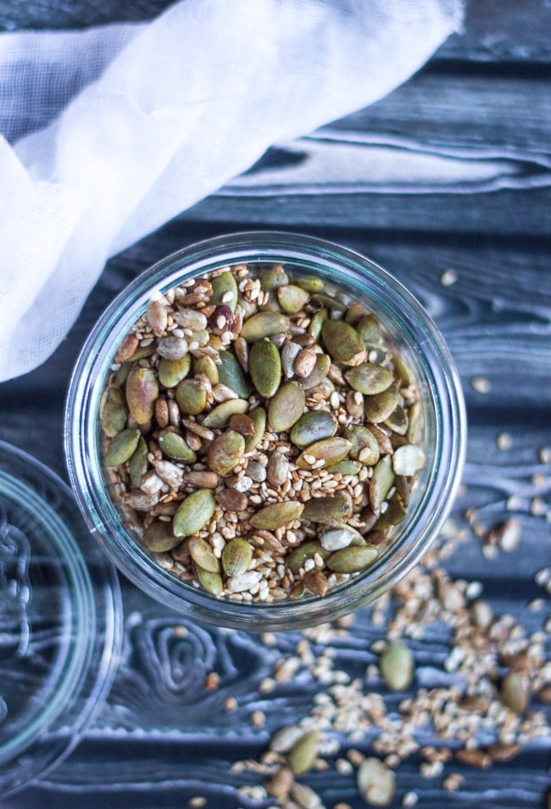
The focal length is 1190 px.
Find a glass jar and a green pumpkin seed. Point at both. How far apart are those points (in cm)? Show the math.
Glass jar: pixel (343, 286), depth ≈ 26.7 cm
Green pumpkin seed: pixel (265, 367), depth ≈ 25.1 cm
Difference in the image plane ≈ 2.6 cm
Depth difference = 26.7 - 25.1 = 1.6 cm
Total distance = √(difference in the image plane² + depth difference²) = √(2.6² + 1.6²) = 3.1 cm
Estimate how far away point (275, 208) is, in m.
0.290
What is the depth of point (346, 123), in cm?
29.0
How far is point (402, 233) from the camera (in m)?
0.292
